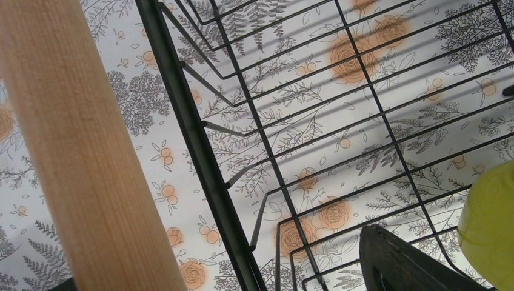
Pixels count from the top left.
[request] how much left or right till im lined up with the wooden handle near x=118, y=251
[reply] Close to 3.2 centimetres left.
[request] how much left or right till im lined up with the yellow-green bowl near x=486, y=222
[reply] Close to 14.3 centimetres right.
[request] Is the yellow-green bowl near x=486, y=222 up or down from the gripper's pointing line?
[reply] Go down.
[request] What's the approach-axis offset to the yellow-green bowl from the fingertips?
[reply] Roughly 6.0 centimetres.
